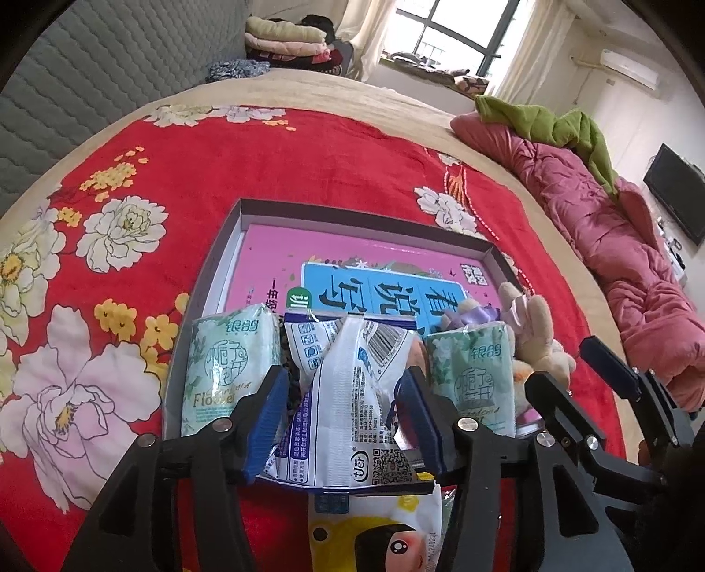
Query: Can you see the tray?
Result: yes
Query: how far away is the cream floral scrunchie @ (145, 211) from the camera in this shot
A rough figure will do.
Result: This image doesn't seem to have a cream floral scrunchie in it.
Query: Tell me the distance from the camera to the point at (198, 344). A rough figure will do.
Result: approx. 14 centimetres
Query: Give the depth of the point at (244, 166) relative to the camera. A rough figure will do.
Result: approx. 31 centimetres
